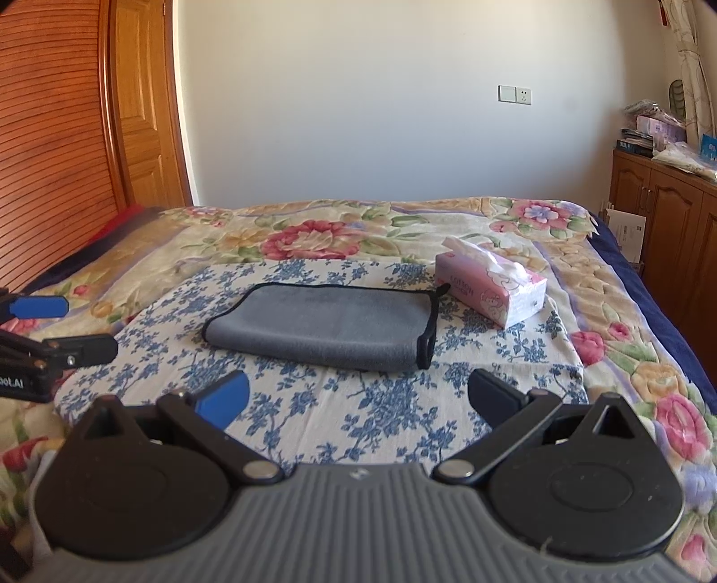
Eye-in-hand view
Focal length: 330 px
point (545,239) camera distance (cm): 72.8
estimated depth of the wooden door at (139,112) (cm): 134.7
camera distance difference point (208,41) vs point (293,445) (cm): 112.2
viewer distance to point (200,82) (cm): 155.3
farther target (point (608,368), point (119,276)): point (119,276)
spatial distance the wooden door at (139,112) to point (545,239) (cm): 201.7
